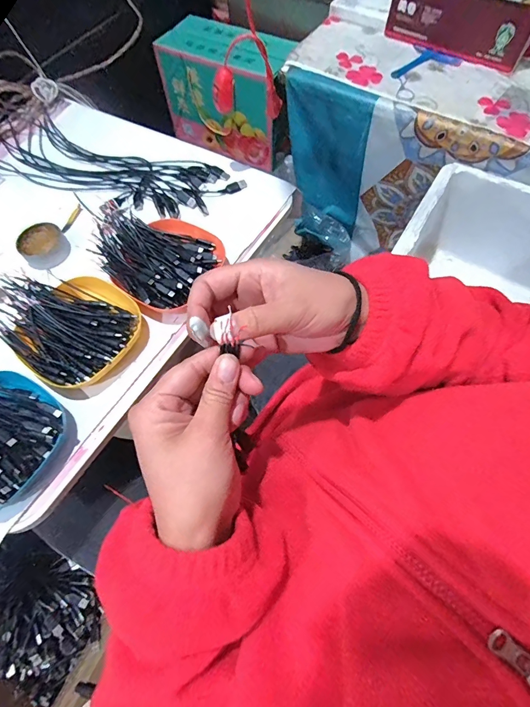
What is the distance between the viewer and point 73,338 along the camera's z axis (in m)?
0.436

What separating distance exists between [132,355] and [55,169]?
0.397 meters

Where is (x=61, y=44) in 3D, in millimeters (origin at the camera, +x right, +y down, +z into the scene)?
(-440, -667, 787)

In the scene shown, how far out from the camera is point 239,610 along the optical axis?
205 millimetres

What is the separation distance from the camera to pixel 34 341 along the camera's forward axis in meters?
0.439

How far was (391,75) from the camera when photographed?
2.173 ft

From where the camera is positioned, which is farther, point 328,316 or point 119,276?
point 119,276

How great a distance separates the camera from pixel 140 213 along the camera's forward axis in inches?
22.26

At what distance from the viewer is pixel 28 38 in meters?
0.762

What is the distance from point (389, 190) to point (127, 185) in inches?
20.79

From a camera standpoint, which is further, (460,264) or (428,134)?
(460,264)

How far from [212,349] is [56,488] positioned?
0.938ft

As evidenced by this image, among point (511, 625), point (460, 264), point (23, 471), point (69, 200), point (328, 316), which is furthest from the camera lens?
point (460, 264)

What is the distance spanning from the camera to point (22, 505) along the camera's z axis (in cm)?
37.8

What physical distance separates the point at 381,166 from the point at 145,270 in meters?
0.544

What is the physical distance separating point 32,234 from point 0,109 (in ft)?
1.048

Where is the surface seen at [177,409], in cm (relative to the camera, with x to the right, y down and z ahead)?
(-5.5, 3.5, 22.9)

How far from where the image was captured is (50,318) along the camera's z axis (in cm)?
44.2

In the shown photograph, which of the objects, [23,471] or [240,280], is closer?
[240,280]

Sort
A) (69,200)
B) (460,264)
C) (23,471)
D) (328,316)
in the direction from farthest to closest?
1. (460,264)
2. (69,200)
3. (23,471)
4. (328,316)

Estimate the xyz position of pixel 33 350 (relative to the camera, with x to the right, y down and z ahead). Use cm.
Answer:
(-27.6, -0.4, 43.6)

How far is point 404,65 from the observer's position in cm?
67.7

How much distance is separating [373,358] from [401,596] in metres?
0.151
